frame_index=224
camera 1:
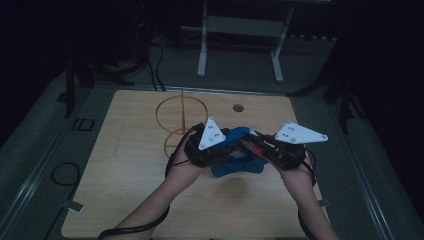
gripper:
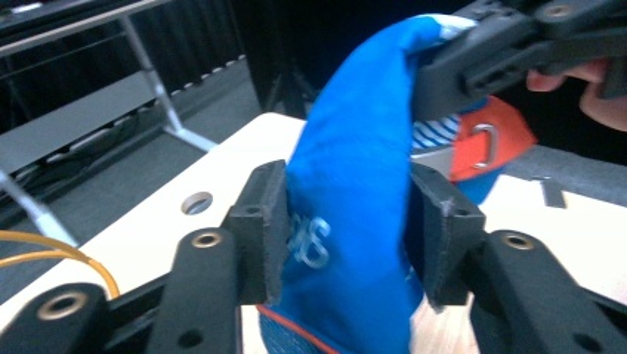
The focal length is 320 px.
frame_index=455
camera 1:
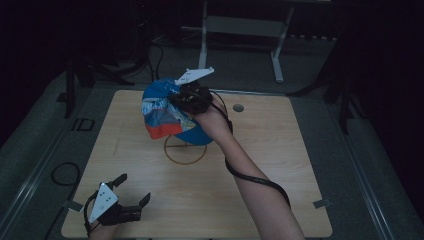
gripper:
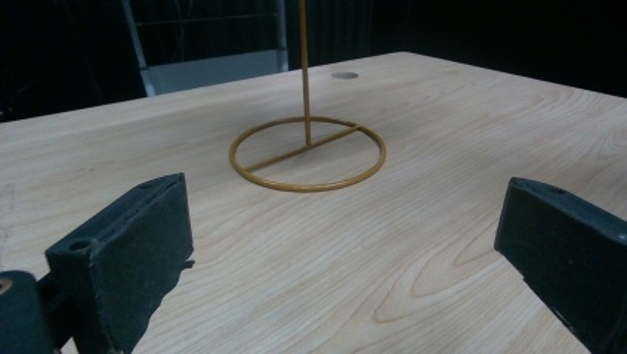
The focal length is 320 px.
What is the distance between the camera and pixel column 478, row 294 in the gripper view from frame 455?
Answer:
Maybe 7 in.
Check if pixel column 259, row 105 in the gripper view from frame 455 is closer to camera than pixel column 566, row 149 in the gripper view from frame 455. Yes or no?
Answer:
no
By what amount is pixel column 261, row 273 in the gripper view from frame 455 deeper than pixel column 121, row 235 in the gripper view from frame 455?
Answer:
Around 5 in, I think.
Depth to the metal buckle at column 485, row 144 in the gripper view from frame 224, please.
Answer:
About 5 in from the camera.
